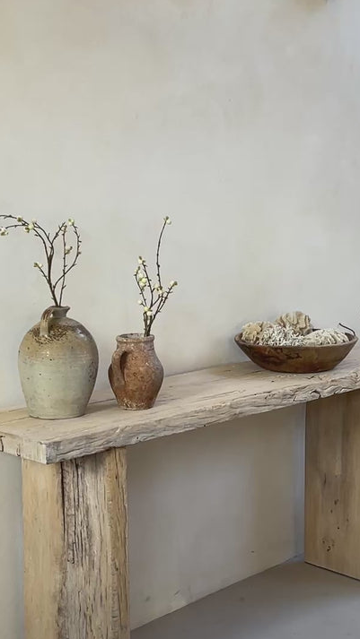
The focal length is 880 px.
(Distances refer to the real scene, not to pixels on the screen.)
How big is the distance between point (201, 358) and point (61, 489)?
0.75 m

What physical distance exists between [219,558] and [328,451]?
500 mm

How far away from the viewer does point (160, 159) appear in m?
2.49

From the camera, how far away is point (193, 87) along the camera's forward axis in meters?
2.58

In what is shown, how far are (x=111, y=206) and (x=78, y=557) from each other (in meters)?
0.93

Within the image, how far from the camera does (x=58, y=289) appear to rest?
7.44 feet

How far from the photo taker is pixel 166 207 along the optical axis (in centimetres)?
252

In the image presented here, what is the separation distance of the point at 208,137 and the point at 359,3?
3.14ft

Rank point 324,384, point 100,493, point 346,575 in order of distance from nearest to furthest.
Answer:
point 100,493
point 324,384
point 346,575

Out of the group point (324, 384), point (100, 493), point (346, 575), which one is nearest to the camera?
point (100, 493)

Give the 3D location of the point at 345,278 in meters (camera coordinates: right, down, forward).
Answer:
(0.60, -0.15, 3.16)

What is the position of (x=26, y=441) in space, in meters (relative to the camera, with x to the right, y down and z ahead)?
(-0.31, 0.25, 1.80)

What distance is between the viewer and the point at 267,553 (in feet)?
9.61

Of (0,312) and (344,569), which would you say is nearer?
(0,312)

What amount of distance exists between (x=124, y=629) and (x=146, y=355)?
0.63m

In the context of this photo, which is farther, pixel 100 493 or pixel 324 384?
pixel 324 384

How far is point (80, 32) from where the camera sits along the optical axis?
7.49 feet

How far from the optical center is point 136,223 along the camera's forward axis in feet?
8.03

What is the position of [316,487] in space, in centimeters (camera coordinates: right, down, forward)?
(46, 57, 290)

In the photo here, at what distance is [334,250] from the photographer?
123 inches

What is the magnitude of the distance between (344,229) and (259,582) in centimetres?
127

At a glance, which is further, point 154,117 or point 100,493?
point 154,117

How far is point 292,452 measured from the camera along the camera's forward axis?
3.02m
